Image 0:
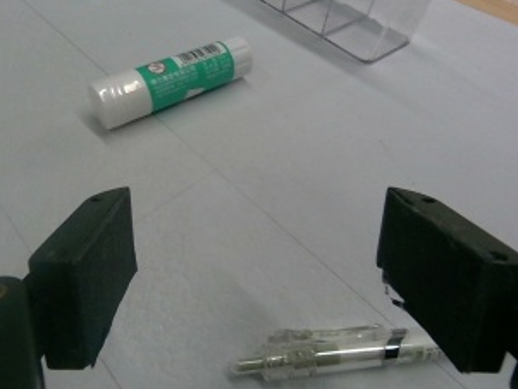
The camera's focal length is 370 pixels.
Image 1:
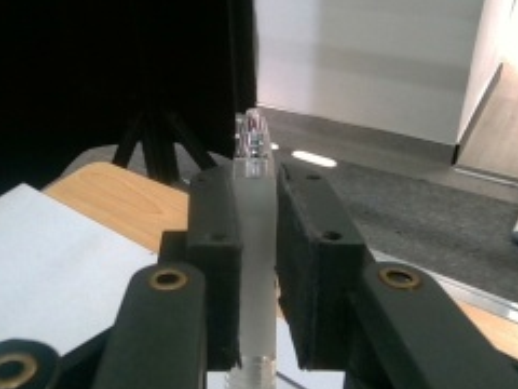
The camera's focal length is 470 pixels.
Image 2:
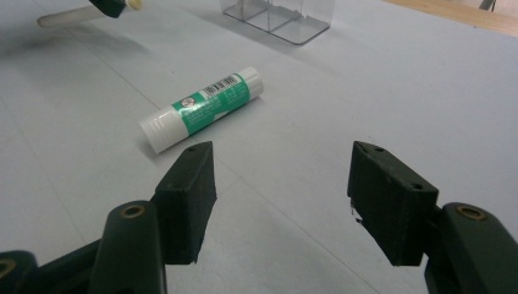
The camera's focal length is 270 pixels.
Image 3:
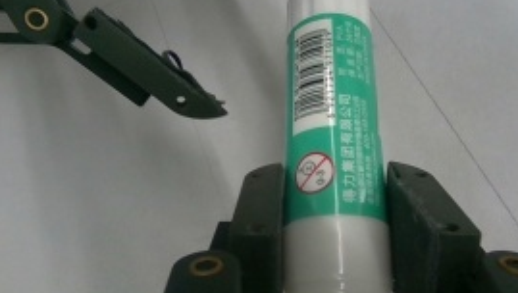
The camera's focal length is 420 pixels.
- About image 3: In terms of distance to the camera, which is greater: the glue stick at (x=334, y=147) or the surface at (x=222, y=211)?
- The surface at (x=222, y=211).
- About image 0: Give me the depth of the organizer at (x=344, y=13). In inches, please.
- Roughly 11.9 in.
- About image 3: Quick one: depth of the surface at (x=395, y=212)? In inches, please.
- Roughly 3.2 in.
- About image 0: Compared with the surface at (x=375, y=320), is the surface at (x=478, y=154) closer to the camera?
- Nope.
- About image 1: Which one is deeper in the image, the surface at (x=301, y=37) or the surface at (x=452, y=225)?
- The surface at (x=301, y=37).
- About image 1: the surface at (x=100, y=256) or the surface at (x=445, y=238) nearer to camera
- The surface at (x=100, y=256).
